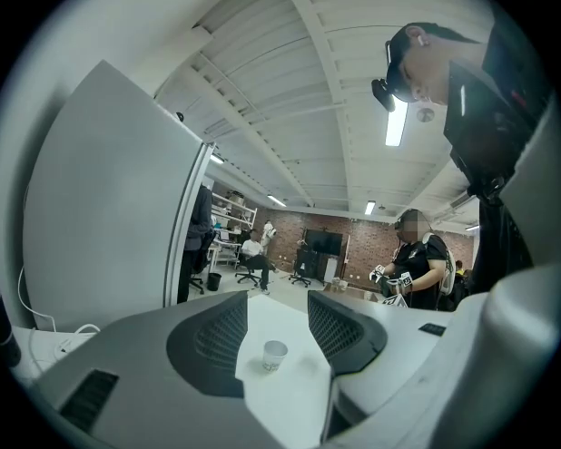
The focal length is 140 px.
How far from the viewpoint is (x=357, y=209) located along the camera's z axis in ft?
15.588

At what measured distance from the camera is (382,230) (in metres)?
4.289

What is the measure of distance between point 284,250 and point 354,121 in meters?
4.872

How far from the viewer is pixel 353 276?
14.502ft

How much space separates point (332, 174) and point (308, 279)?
3.412 m

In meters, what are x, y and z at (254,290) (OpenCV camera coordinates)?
(-0.549, 1.416, 2.748)

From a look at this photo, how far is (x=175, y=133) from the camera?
0.378 m

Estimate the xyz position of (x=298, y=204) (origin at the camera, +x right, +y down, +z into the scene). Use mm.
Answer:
(738, -833, 5664)

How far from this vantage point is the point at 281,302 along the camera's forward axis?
8.241ft

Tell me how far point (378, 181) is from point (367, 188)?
0.455 meters

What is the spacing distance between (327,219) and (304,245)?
1.456m

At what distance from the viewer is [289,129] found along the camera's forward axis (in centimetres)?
206.5

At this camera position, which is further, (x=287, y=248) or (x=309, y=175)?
(x=287, y=248)

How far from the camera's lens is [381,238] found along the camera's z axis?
167.19 inches

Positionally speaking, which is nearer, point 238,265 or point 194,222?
point 194,222

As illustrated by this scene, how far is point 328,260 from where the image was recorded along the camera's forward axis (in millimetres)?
4840

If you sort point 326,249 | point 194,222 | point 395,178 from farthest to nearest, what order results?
1. point 326,249
2. point 395,178
3. point 194,222

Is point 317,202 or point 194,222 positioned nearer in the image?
point 194,222

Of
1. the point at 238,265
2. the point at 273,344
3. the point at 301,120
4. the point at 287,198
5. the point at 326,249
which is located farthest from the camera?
the point at 287,198

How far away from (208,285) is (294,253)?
3695mm

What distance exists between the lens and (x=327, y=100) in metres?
1.352

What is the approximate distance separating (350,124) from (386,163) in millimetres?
1199

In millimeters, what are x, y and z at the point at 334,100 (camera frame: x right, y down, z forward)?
(606, -1390, 1164)
